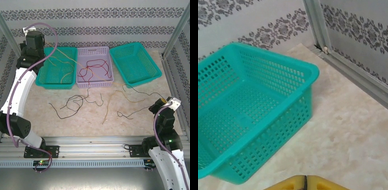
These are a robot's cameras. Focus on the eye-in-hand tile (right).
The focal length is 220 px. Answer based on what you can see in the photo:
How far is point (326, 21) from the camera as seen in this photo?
63.7 cm

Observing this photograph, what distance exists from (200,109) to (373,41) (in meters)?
0.457

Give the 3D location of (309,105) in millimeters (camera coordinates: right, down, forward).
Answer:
(30, 21, 413)

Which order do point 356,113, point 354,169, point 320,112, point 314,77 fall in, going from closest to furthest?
point 354,169 → point 314,77 → point 356,113 → point 320,112

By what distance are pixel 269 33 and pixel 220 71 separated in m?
0.178

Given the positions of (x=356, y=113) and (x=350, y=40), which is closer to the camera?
(x=356, y=113)

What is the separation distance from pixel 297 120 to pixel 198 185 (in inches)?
8.77

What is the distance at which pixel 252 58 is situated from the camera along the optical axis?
54.6 centimetres

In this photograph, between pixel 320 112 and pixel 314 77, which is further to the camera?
pixel 320 112

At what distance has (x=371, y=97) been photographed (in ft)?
1.421

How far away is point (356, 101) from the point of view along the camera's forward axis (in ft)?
1.432

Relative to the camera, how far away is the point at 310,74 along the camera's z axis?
1.284ft

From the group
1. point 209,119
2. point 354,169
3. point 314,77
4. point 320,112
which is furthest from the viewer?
point 209,119

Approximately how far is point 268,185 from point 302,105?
5.75 inches

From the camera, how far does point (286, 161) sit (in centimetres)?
38.6

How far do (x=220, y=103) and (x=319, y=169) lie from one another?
35.2 centimetres

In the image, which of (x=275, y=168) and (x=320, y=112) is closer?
(x=275, y=168)

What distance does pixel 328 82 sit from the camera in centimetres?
51.2

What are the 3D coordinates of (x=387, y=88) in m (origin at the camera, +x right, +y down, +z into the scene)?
(0.204, -0.014, 0.469)

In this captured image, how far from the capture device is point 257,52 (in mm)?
511

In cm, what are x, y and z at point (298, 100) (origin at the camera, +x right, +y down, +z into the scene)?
(1.0, 1.0, 37.8)

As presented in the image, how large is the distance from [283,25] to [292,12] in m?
0.044

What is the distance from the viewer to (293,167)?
372 mm
